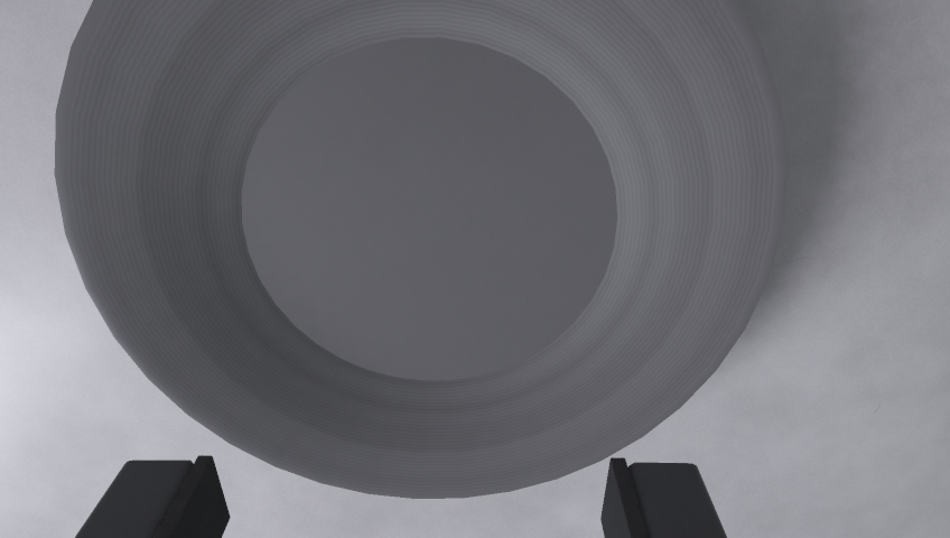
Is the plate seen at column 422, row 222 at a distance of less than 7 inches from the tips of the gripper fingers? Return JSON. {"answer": true}
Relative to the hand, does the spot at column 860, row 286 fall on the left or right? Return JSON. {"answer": "right"}
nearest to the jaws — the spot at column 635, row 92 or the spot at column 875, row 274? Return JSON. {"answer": "spot at column 635, row 92"}
